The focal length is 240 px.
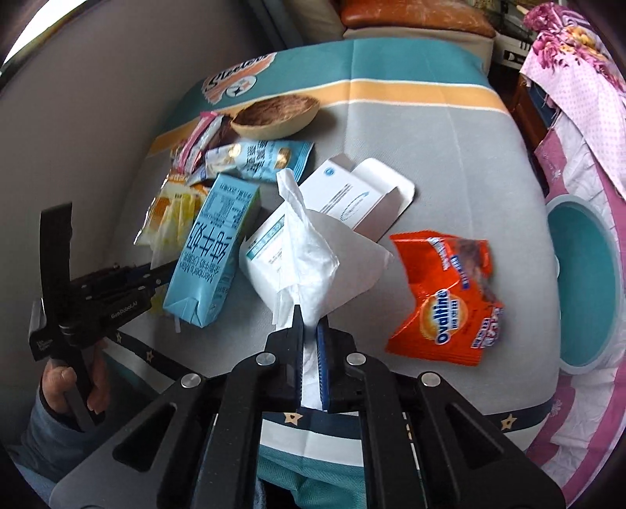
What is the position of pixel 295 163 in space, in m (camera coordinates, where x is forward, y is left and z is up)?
(0.219, 0.013, 0.085)

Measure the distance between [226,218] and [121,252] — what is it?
26.1cm

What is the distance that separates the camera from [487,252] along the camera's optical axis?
14.1 centimetres

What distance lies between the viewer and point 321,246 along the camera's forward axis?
0.361 feet

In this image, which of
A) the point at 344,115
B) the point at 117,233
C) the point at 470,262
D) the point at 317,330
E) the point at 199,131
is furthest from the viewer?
the point at 117,233

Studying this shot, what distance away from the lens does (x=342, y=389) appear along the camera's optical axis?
0.068m

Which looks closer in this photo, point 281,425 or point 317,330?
point 317,330

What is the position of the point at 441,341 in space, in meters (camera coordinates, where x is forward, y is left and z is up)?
(0.122, -0.079, -0.053)

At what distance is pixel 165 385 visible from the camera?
0.198m

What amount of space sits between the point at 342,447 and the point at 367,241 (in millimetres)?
156

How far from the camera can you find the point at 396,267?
173 mm

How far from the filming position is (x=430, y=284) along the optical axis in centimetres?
13.4

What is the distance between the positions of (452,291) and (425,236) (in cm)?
4.1

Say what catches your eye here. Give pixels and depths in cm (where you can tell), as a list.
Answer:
- white carton box (352, 196): 17.6 cm
- shell-like bowl (274, 118)
- cloth-covered desk (450, 137): 19.3 cm
- orange Ovaltine packet (445, 302): 11.9 cm
- teal basin (583, 282)
- white tissue (309, 250): 11.3 cm

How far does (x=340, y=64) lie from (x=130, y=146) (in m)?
0.445

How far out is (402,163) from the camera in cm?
19.9

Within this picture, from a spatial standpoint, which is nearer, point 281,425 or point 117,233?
point 281,425

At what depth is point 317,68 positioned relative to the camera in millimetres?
289
